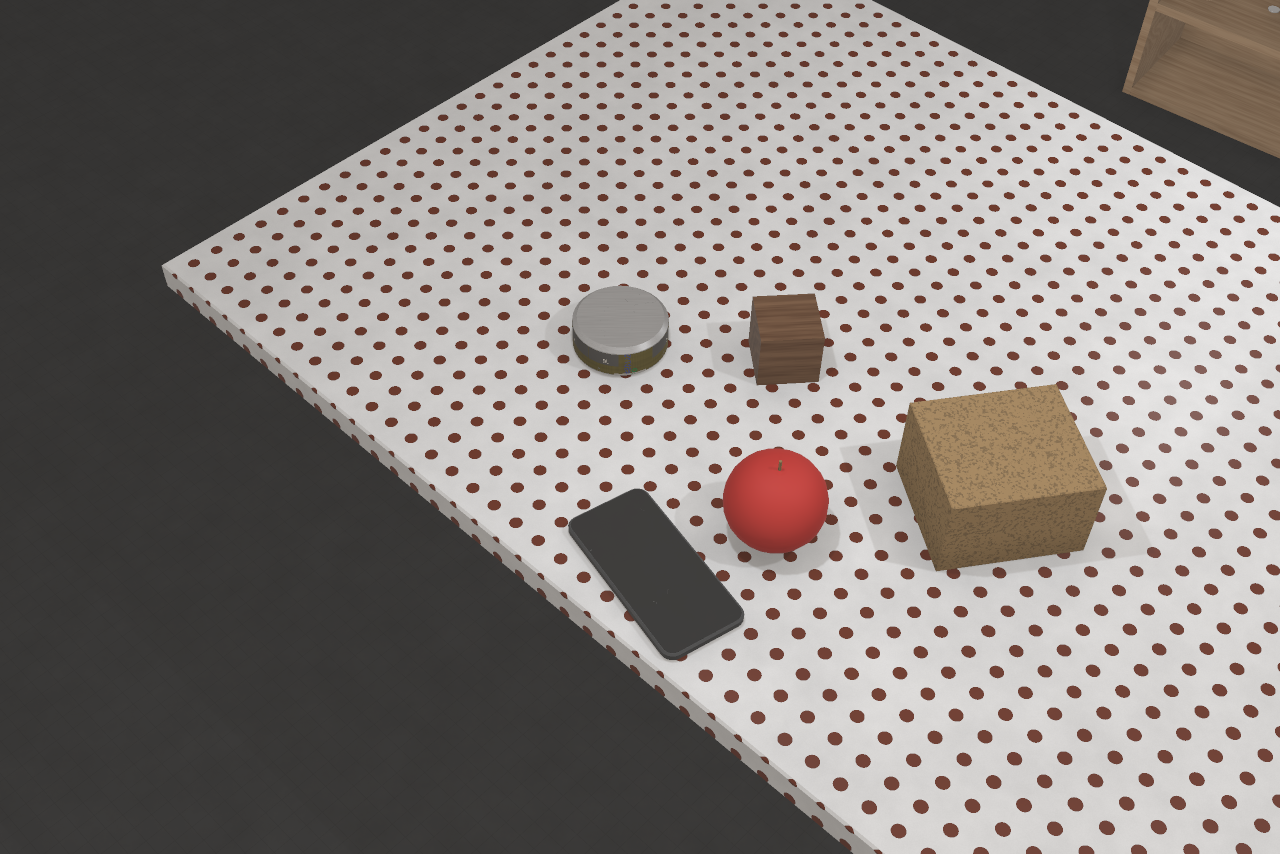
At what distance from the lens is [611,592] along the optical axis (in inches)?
47.05

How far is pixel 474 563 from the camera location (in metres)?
2.149

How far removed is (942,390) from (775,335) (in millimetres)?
160

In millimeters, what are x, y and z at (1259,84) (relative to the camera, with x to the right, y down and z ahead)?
(1163, -643, 2886)

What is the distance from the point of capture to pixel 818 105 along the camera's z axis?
1.606m

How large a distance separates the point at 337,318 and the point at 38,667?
0.923m

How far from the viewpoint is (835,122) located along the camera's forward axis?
158.8cm

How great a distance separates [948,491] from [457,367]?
44.8 centimetres

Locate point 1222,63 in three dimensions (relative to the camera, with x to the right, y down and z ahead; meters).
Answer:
(1.110, -0.693, 2.928)

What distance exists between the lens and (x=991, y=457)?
3.891 ft

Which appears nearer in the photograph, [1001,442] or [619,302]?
[1001,442]

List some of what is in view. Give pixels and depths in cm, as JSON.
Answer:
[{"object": "can", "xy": [620, 330], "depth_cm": 133.5}, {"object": "cube", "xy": [786, 339], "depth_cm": 130.3}]

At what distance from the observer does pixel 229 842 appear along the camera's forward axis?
186.9cm

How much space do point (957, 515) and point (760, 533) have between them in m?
0.149

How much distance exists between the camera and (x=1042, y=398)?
4.027ft

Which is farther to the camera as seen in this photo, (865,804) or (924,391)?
(924,391)

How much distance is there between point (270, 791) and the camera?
1.914m
